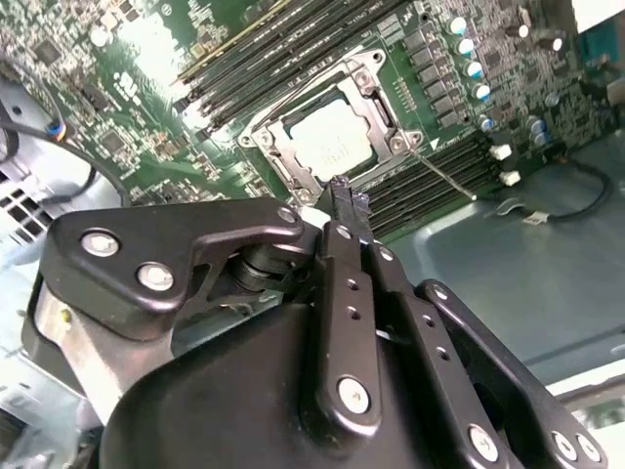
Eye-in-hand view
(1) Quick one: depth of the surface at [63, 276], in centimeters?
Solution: 6.7 centimeters
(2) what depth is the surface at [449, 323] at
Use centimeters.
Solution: 10.6 centimeters
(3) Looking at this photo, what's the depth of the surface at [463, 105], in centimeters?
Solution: 23.6 centimeters
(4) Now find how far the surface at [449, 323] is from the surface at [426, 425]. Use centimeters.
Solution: 4.1 centimeters
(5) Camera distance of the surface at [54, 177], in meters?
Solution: 0.275 meters
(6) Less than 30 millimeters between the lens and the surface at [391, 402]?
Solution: no
